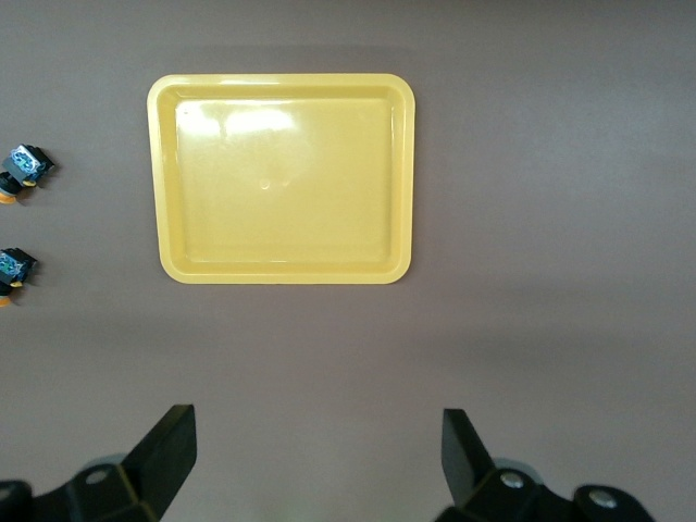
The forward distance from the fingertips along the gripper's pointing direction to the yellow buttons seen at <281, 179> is 42.2 centimeters.
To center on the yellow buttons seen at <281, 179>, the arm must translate left.
